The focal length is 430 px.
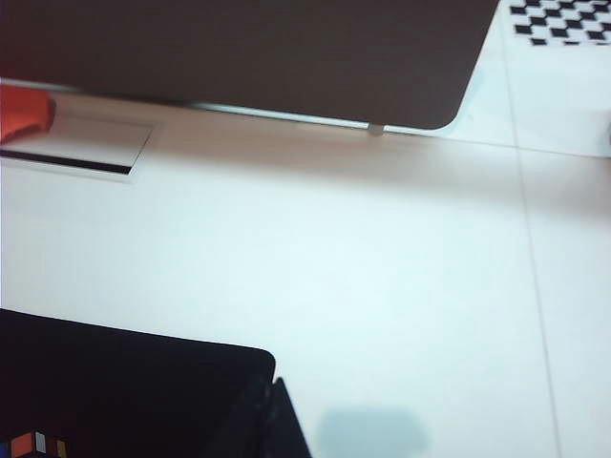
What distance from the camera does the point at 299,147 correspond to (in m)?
0.618

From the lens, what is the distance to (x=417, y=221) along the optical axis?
1.790 ft

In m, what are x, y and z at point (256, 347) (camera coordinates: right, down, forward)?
(-0.056, 0.124, 0.449)

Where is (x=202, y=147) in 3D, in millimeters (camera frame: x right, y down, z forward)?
(-153, -114, 615)

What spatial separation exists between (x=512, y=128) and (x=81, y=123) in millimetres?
634

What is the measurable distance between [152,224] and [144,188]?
0.205ft

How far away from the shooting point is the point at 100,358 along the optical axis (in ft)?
1.437

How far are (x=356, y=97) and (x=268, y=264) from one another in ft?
0.821

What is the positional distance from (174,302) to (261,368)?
0.405ft

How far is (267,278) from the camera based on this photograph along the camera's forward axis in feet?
1.628

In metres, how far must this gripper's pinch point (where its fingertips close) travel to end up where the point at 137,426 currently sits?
0.370

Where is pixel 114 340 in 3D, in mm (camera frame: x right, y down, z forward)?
(-203, 116, 449)

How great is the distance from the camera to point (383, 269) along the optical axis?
505 mm

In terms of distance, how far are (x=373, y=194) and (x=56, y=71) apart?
489 mm

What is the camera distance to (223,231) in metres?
0.533

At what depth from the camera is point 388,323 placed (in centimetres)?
46.6

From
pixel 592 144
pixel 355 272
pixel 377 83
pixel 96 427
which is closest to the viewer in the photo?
pixel 96 427

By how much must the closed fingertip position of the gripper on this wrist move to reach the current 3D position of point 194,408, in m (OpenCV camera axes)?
(-0.101, 0.134, 0.315)

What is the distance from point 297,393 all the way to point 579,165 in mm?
493

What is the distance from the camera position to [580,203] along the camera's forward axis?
1.856 feet

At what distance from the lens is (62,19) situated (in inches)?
21.66

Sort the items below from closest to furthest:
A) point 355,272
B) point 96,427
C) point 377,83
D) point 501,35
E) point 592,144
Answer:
point 96,427, point 355,272, point 377,83, point 592,144, point 501,35

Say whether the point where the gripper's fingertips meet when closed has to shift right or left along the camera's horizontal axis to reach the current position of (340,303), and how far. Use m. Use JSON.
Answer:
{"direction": "right", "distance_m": 0.041}

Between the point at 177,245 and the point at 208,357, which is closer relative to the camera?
the point at 208,357

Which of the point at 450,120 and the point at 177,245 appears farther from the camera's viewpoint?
the point at 450,120

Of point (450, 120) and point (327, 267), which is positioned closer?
point (327, 267)

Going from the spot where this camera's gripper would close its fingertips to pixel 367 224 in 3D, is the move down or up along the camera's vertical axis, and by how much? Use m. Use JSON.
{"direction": "up", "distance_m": 0.041}
